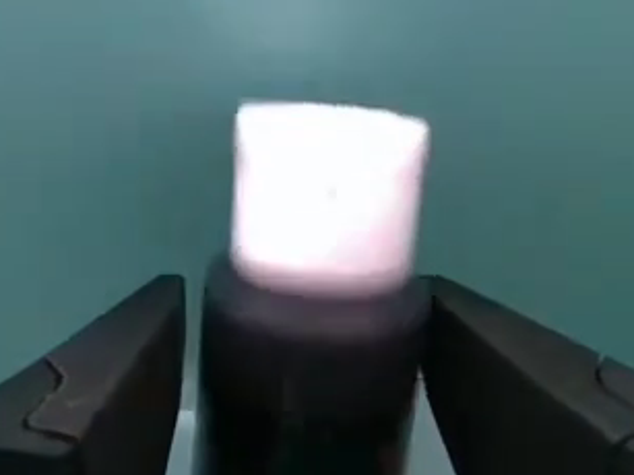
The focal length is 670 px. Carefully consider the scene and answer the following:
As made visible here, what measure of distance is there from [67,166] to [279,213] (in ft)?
0.175

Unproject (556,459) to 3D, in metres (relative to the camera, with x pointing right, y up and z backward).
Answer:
(0.024, -0.022, -0.071)

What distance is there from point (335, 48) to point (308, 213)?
44 mm

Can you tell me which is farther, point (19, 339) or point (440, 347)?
point (19, 339)

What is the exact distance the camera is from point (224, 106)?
0.117 metres

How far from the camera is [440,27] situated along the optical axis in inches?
4.61

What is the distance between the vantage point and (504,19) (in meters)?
0.118

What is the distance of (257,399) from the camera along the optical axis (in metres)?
0.085

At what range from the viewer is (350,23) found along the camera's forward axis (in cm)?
11.3

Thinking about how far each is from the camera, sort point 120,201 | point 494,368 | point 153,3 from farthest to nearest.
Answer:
point 120,201 > point 153,3 > point 494,368

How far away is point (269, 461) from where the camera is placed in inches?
3.42

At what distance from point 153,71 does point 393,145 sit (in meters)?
0.049

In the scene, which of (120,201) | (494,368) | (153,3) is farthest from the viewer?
(120,201)

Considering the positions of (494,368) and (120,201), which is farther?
(120,201)

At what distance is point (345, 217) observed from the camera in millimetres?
84

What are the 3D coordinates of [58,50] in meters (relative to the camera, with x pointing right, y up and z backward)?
(-0.042, 0.031, -0.104)

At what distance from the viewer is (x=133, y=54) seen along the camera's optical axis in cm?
10.8

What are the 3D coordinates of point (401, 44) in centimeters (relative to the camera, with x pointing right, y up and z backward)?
(1.5, 3.4, -11.7)

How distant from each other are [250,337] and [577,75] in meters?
0.082

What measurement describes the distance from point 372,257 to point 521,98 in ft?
0.193

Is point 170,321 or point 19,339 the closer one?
point 170,321

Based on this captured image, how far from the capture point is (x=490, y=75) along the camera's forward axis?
0.406 ft
